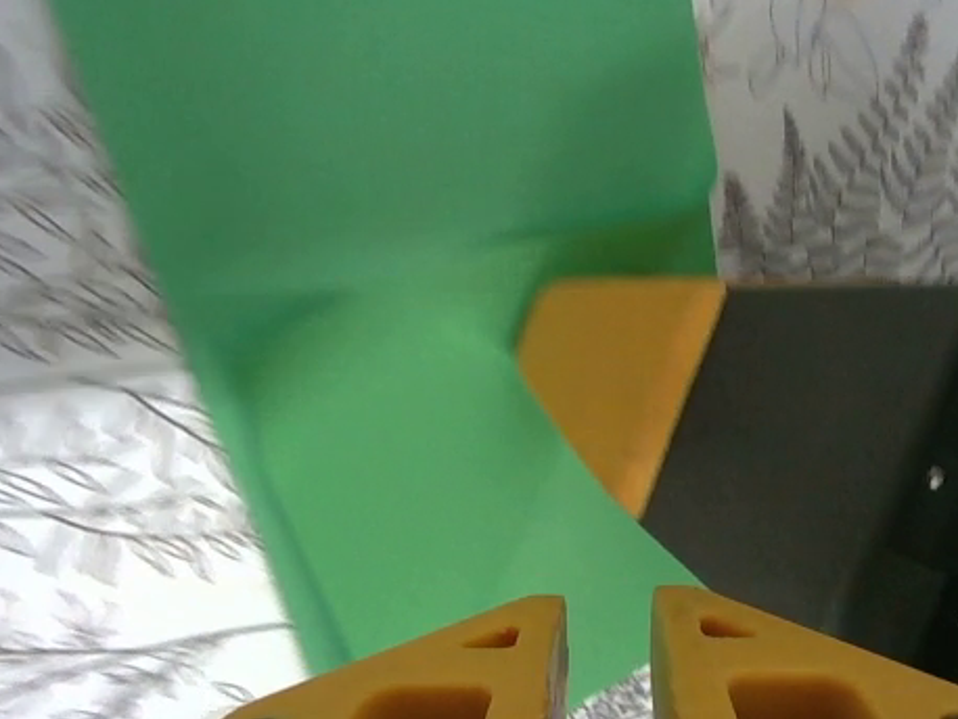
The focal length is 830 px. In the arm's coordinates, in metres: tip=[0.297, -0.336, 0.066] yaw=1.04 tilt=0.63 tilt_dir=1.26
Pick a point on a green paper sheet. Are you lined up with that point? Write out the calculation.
Green paper sheet: pixel (385, 55)
Where the gripper would land if it went straight down: (409, 451)
Error right in the image ≈ 0.002 m
Error up in the image ≈ 0.064 m
Image right, in the arm's axes = (cos(yaw), sin(yaw)) = (cos(1.04), sin(1.04)) = (0.506, 0.862)
Image up, in the arm's axes = (-sin(yaw), cos(yaw)) = (-0.862, 0.506)
Move = error right * image right + error up * image up = 0.002 * (0.506, 0.862) + 0.064 * (-0.862, 0.506) = (-0.054, 0.034) m
New position = tip + move = (0.297, -0.336) + (-0.054, 0.034) = (0.243, -0.302) m
Distance to move = sqrt((-0.054)^2 + 0.034^2) = 0.064 m
Lined up (within 0.02 m)? 0.064 >= 0.02, so no
